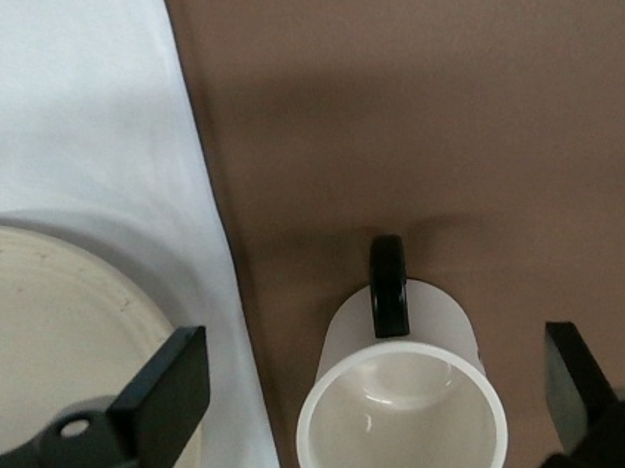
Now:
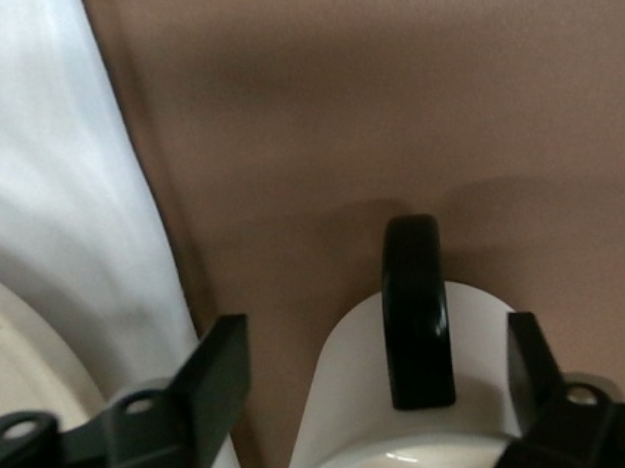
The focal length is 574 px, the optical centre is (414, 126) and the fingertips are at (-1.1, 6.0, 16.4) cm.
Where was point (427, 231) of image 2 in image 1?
[395, 243]
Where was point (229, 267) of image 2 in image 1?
[267, 270]
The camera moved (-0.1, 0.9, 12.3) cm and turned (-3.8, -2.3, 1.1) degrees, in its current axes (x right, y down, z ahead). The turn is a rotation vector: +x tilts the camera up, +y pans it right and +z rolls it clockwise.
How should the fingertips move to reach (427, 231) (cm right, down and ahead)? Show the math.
Same point in image 1: (395, 243)
Lens distortion: small
Without the rotation = (395, 243) rotated by (3.8, 2.3, -1.1) degrees = (420, 204)
Parallax in y = 204 − 231 = -27 px
Pixels from centre = 204 − 126 = 78 px
Depth = (focal length × move down − pixels from centre × move ahead) / parallax = (574 × 0.9 − 78 × 12.3) / (-27) = (516.6 − 959.4) / (-27) = -442.8 / (-27) = 16.4 cm
Right of the camera = (x − centre x) × depth / focal length = (427 − 414) × 16.4 / 574 = 0.4 cm
Down from the camera = (y − centre y) × depth / focal length = (231 − 126) × 16.4 / 574 = 3.0 cm
From the fingertips = (right, down, depth) − fingertips = (0.4, 3.0, 16.4) − (-1.1, 6.0, 16.4) = (1.5, -3.0, 0.0) cm
Between the fingers? no
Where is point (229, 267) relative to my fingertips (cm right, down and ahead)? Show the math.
Same point in image 1: (267, 270)
Lens distortion: small
Without the rotation = (267, 270) rotated by (3.8, 2.3, -1.1) degrees = (296, 232)
Parallax in x = 296 − 229 = 67 px
Pixels from centre = 296 − 414 = -118 px
Depth = (focal length × move right − pixels from centre × move ahead) / parallax = (574 × (-0.1) − (-118) × 12.3) / 67 = (-57.4 − (-1451.4)) / 67 = 1394 / 67 = 20.8 cm
Right of the camera = (x − centre x) × depth / focal length = (229 − 414) × 20.8 / 574 = -6.7 cm
Down from the camera = (y − centre y) × depth / focal length = (267 − 126) × 20.8 / 574 = 5.1 cm
From the fingertips = (right, down, depth) − fingertips = (-6.7, 5.1, 20.8) − (-1.1, 6.0, 16.4) = (-5.6, -0.9, 4.4) cm
Between the fingers? no
